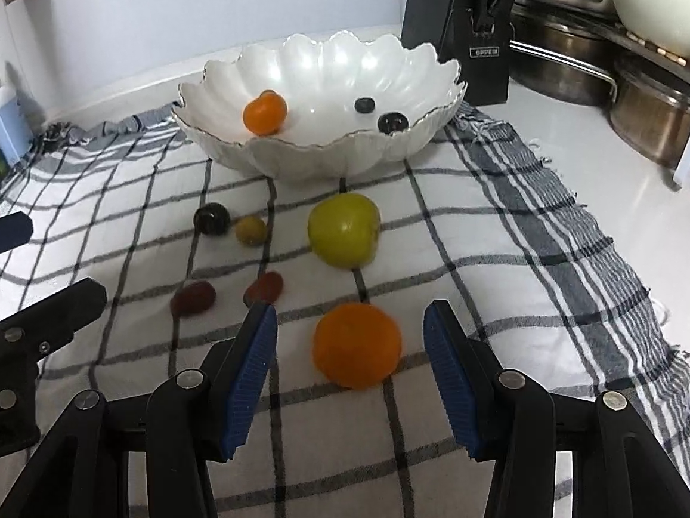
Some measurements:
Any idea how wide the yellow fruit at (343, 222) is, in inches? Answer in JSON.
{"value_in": 1.7}
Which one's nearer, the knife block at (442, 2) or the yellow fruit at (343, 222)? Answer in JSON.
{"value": "yellow fruit"}
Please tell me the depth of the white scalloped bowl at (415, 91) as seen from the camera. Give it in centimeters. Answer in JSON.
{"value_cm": 37.9}
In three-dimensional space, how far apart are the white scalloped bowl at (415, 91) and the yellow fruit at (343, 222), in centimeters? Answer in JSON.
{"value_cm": 22.3}
